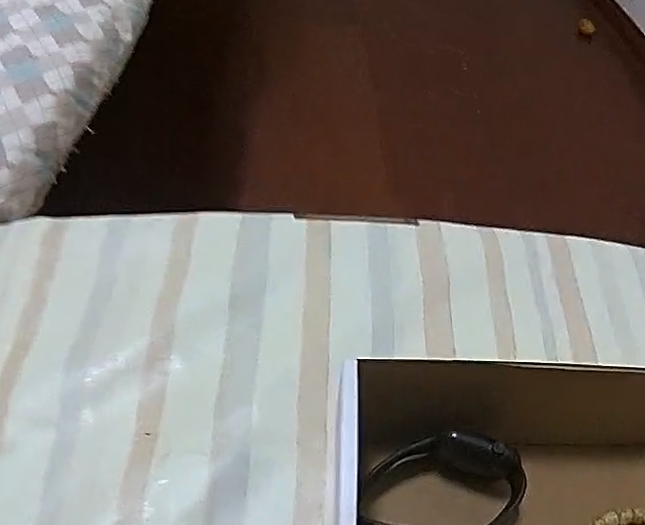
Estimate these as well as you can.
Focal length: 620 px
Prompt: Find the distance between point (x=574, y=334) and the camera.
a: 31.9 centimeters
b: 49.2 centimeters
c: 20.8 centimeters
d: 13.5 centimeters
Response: a

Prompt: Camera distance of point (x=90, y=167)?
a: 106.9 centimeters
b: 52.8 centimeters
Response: a

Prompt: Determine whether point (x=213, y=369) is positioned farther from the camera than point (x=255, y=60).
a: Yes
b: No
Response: b

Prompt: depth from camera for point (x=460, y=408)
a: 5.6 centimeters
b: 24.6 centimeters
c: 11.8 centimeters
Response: b

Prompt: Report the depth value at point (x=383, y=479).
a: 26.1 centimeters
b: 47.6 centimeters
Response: a

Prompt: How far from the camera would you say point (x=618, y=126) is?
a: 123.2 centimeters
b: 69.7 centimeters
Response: a

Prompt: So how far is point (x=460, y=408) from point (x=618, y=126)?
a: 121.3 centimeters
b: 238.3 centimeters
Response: a

